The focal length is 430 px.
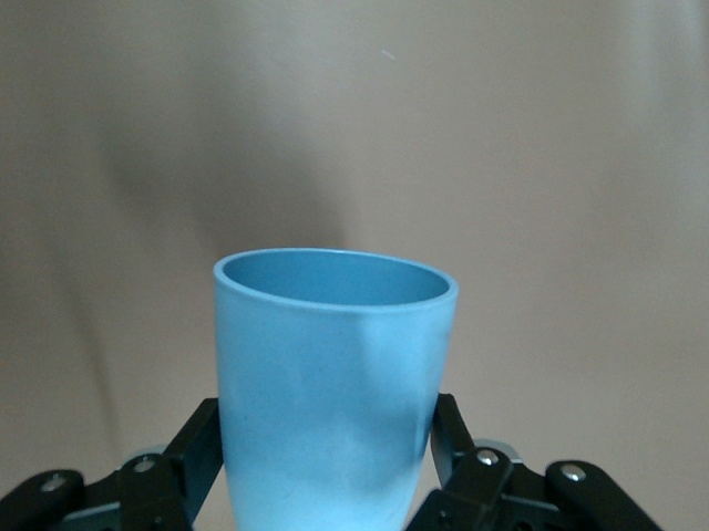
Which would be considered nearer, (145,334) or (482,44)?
(145,334)

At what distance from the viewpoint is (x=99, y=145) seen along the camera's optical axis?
0.922ft

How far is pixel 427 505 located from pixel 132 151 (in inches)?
11.16

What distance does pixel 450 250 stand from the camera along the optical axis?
0.304 m

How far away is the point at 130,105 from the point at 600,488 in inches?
12.54

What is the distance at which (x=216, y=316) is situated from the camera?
0.420 ft

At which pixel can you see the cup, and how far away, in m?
(332,387), 0.111 m

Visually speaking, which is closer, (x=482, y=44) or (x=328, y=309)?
(x=328, y=309)

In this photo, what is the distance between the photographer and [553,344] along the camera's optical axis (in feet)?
1.008

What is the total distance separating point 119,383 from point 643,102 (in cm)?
41.1

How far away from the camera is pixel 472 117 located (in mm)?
302

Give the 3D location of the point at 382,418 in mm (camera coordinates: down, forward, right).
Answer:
(42, 118, 7)

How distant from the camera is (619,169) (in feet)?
1.024

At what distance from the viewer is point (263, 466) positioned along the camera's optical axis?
12.2 centimetres

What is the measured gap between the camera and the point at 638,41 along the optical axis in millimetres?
299

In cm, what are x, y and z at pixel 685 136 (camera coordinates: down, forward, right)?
(-9.5, 30.9, 23.9)

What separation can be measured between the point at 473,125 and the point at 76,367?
31.3 centimetres

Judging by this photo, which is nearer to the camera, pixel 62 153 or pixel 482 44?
pixel 62 153
